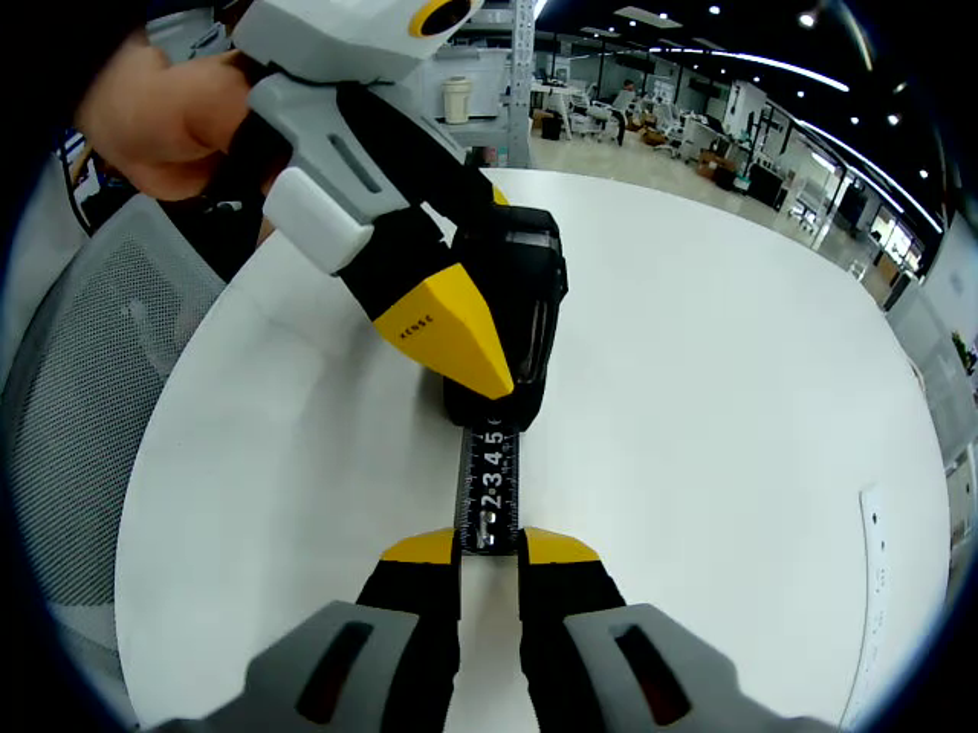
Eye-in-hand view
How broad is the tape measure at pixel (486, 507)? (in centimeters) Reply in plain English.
The real-world width of the tape measure at pixel (486, 507) is close to 2.3 cm.
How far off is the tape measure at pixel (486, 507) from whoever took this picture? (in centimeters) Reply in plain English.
The tape measure at pixel (486, 507) has a depth from the camera of 11.7 cm.
